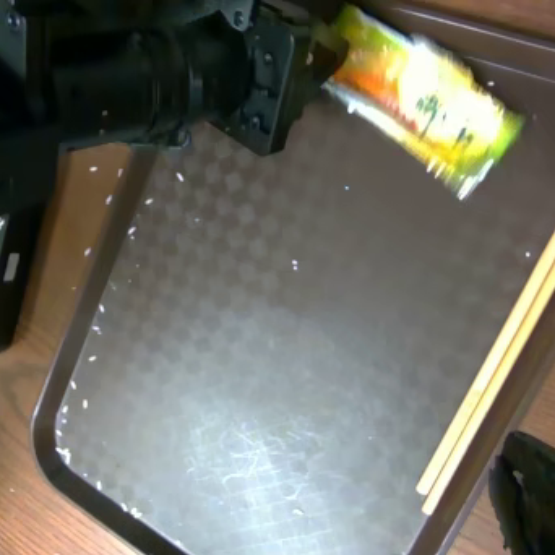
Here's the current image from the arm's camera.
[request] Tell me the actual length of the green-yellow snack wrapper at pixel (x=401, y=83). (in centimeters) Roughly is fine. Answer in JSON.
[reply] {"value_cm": 12}
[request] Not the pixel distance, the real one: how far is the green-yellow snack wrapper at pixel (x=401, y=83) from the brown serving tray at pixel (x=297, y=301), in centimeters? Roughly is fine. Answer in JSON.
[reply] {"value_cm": 15}
